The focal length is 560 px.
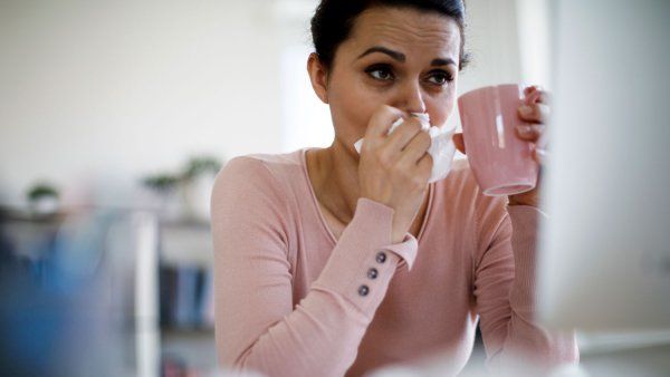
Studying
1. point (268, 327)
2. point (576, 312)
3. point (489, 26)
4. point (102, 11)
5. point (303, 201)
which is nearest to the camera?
point (576, 312)

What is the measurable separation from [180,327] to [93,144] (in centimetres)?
117

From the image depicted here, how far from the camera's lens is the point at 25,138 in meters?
3.04

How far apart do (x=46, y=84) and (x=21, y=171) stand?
518 mm

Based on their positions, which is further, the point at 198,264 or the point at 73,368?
the point at 198,264

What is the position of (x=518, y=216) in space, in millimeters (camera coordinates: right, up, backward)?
(284, -44, -866)

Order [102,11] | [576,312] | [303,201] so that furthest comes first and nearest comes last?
1. [102,11]
2. [303,201]
3. [576,312]

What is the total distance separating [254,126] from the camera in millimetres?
3875

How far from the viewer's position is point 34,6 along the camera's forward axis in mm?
3152

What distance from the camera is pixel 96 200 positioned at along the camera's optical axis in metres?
3.19

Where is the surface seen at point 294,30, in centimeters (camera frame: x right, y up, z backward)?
(-29, 113, -399)

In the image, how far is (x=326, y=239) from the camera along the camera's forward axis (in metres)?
0.97

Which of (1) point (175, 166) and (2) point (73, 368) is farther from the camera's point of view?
(1) point (175, 166)

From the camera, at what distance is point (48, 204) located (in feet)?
9.35

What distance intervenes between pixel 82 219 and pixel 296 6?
2091mm

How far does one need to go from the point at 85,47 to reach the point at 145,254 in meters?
1.32

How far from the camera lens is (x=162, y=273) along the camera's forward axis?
3020 millimetres

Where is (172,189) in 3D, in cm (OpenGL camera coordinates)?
(-98, 0, -338)

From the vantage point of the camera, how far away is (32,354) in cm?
200

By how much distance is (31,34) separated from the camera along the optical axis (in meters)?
3.12

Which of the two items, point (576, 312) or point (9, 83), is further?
point (9, 83)

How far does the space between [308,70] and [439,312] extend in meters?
0.53

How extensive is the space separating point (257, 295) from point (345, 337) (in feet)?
0.49
